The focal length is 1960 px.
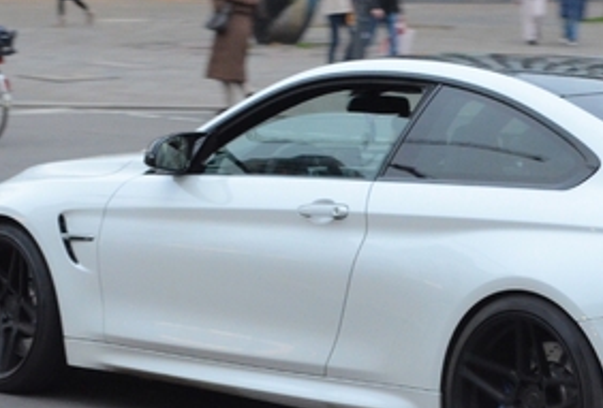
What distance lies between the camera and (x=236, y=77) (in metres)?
21.5

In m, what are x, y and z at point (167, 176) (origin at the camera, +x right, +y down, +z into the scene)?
(-0.49, -0.10, 7.29)

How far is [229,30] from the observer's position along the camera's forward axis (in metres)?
21.5

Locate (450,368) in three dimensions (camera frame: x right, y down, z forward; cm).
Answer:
(47, 52, 616)

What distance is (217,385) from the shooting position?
696 cm

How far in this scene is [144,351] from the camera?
7.24m

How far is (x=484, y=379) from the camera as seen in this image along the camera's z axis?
6.09 meters

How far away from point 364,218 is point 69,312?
1.54 m

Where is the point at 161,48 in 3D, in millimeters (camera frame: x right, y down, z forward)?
(-2359, -2638, 33484)

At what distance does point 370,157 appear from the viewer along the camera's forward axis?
263 inches

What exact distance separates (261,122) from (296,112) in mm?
170

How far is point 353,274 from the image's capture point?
6453 millimetres

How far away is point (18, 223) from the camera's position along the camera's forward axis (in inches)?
306

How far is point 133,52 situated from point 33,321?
25.0m

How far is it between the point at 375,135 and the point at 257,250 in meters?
0.57

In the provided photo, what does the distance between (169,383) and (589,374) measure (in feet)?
7.86

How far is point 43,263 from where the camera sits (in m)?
7.64

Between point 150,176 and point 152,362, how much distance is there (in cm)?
70
